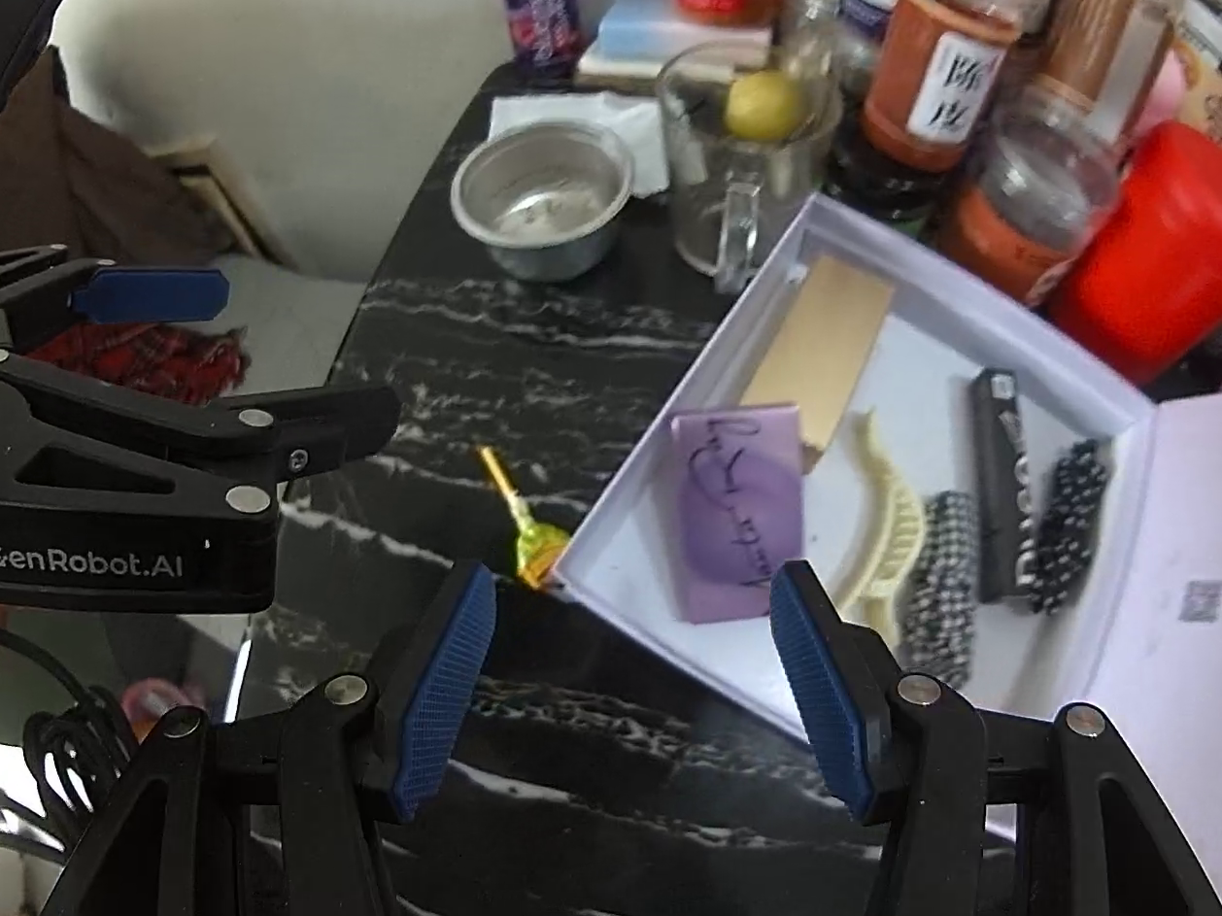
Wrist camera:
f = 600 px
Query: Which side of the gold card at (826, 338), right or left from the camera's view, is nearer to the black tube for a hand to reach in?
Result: Right
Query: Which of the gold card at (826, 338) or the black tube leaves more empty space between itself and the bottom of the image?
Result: The gold card
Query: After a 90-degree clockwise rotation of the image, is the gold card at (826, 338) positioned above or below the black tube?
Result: Above
